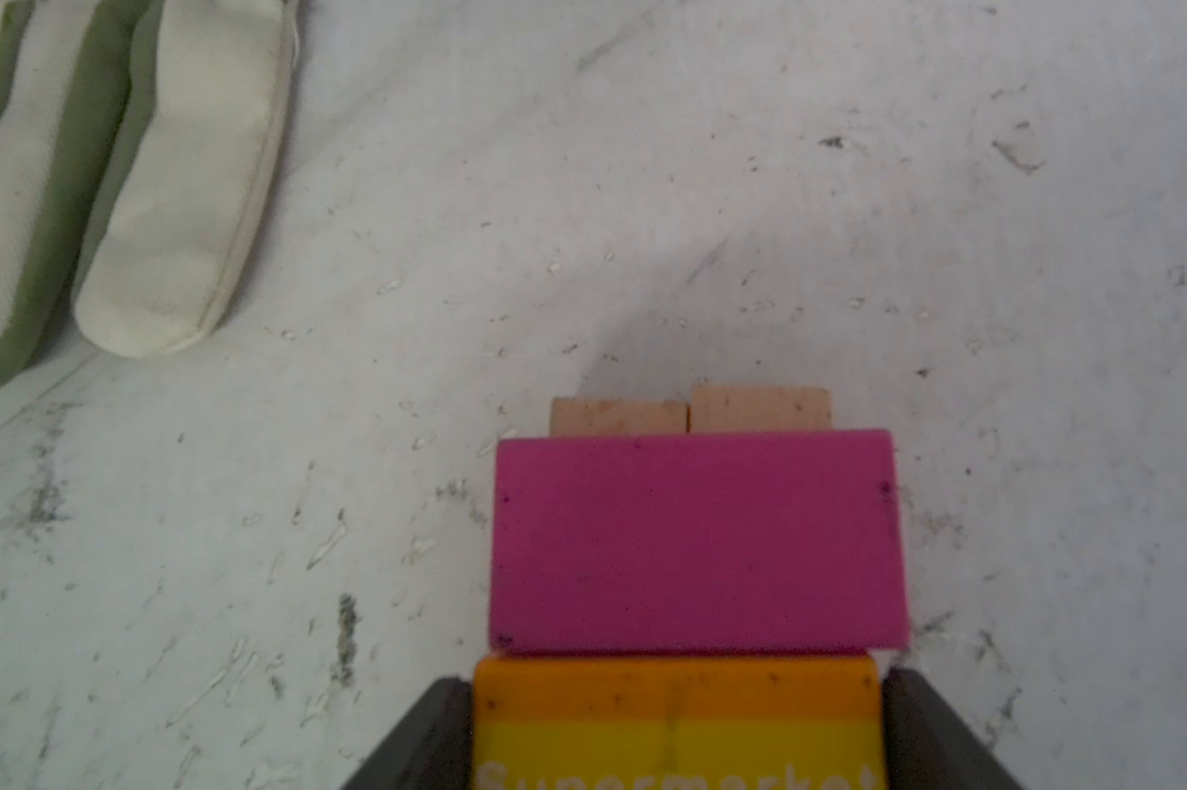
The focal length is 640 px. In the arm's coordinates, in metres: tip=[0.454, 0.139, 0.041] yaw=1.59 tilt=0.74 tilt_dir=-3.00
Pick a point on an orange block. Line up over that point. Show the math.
Orange block: pixel (664, 779)
Going straight down, the gripper lands at: (661, 705)
Offset right in the picture ≈ 0.002 m
Offset up in the picture ≈ -0.007 m
Picture right, in the arm's axes = (cos(yaw), sin(yaw)) = (cos(1.59), sin(1.59)) = (-0.019, 1.000)
Picture up, in the arm's axes = (-sin(yaw), cos(yaw)) = (-1.000, -0.019)
Move = offset right · picture right + offset up · picture up = 0.002 · (-0.019, 1.000) + (-0.007) · (-1.000, -0.019) = (0.007, 0.002) m
Goal = tip + move = (0.454, 0.139) + (0.007, 0.002) = (0.461, 0.141) m
Distance to move = √(0.007² + 0.002²) = 0.007 m
Lined up to begin with (within 0.02 m)? 0.007 < 0.02, so yes
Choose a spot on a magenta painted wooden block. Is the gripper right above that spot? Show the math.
Magenta painted wooden block: pixel (671, 542)
Going straight down, the gripper lands at: (661, 705)
Offset right in the picture ≈ 0.002 m
Offset up in the picture ≈ 0.022 m
Picture right, in the arm's axes = (cos(yaw), sin(yaw)) = (cos(1.59), sin(1.59)) = (-0.019, 1.000)
Picture up, in the arm's axes = (-sin(yaw), cos(yaw)) = (-1.000, -0.019)
Move = offset right · picture right + offset up · picture up = 0.002 · (-0.019, 1.000) + 0.022 · (-1.000, -0.019) = (-0.022, 0.002) m
Goal = tip + move = (0.454, 0.139) + (-0.022, 0.002) = (0.432, 0.141) m
Distance to move = √((-0.022)² + 0.002²) = 0.022 m
Lined up (within 0.02 m)? 0.022 ≥ 0.02, so no
